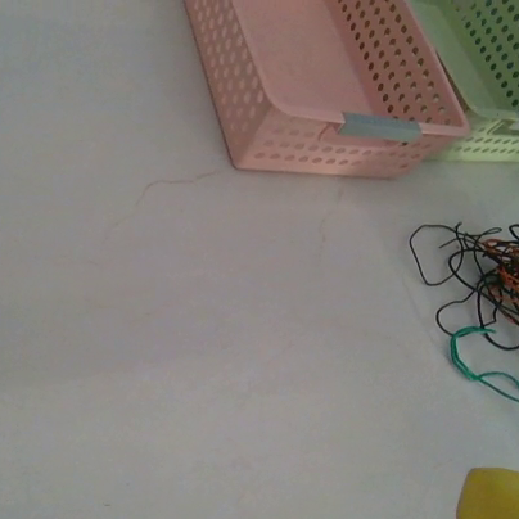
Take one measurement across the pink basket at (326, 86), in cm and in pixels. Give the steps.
Real size ≈ 21.9 cm
Edge pixels: (210, 88), (450, 88)
Size in the image = 450 - 210 = 240 px
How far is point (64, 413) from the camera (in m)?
0.307
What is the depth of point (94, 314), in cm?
33.9
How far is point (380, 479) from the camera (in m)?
0.362
